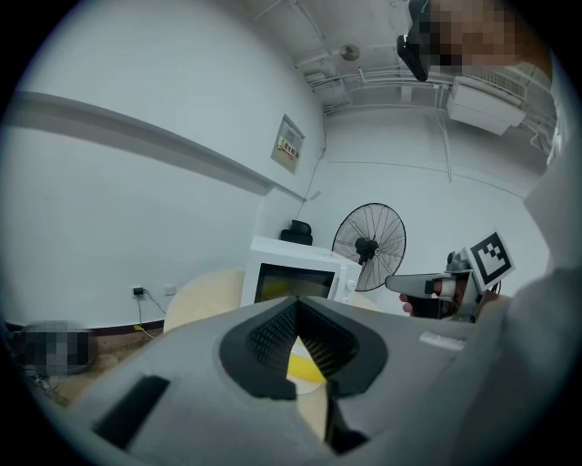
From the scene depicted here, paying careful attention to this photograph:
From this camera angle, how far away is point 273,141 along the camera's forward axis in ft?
3.925

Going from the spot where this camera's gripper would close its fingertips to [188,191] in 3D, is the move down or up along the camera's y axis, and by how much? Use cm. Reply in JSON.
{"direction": "up", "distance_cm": 34.7}

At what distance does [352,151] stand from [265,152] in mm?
1284

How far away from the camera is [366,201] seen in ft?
5.158

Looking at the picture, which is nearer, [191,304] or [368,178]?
[191,304]

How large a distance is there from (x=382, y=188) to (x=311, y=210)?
982mm

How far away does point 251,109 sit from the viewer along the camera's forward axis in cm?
90.7

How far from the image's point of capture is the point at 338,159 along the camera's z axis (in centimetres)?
180.0

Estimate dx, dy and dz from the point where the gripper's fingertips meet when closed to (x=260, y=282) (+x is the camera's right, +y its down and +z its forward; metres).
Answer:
(-0.116, 0.114, 0.313)

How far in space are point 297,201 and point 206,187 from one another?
114.3 centimetres

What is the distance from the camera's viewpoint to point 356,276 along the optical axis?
0.511 metres

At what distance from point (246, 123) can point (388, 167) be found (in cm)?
166.3

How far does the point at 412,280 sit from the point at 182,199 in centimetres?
122.9

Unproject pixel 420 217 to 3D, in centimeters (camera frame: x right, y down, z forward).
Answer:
(143.4, -15.8, 122.6)

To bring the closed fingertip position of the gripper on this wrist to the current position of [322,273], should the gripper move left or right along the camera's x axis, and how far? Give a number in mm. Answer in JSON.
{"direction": "right", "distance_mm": 94}

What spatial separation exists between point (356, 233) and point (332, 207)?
0.697 meters

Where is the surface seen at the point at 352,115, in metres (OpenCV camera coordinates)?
(0.917, -1.823, 1.678)

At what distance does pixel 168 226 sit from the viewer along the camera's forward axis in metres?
0.780

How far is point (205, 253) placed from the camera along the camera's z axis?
3.497ft

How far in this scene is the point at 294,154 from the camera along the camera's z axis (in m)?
1.529

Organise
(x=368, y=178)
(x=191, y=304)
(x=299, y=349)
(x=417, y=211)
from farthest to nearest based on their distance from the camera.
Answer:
(x=368, y=178)
(x=417, y=211)
(x=191, y=304)
(x=299, y=349)

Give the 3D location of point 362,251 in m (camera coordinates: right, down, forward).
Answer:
(0.599, 0.181, 1.122)

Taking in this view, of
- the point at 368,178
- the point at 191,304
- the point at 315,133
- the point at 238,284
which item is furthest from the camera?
the point at 315,133

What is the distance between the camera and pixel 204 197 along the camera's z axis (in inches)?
37.76

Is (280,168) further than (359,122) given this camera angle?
No

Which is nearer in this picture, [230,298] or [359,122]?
[230,298]

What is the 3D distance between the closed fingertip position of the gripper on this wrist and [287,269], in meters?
0.337
